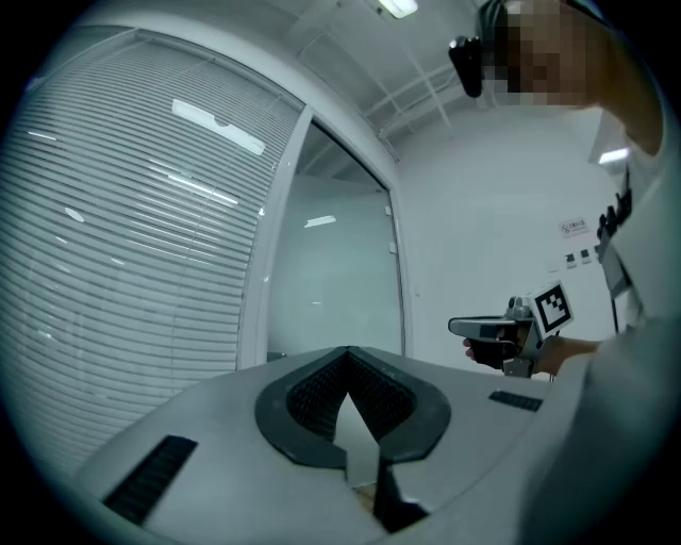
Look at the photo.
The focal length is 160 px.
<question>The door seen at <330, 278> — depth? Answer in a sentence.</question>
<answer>It's about 630 millimetres away.</answer>
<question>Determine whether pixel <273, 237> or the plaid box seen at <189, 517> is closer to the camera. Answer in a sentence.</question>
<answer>I can't find the plaid box in this picture.</answer>
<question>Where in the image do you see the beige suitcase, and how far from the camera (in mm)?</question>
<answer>I'd need a view that shows the beige suitcase, and this one doesn't.</answer>
